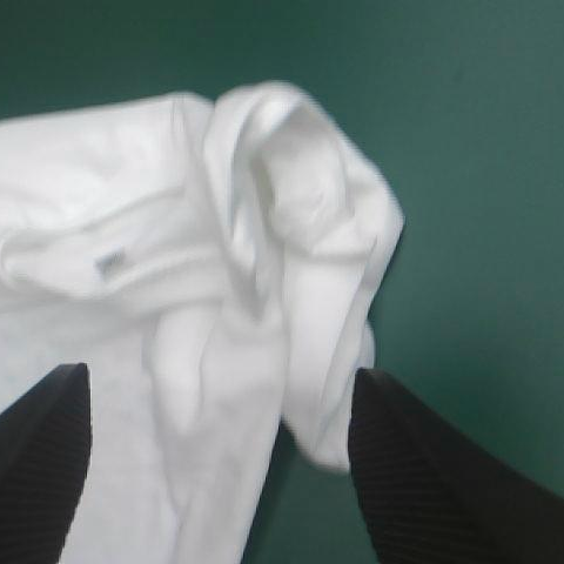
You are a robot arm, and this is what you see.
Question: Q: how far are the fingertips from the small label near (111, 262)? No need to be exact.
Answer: 7 inches

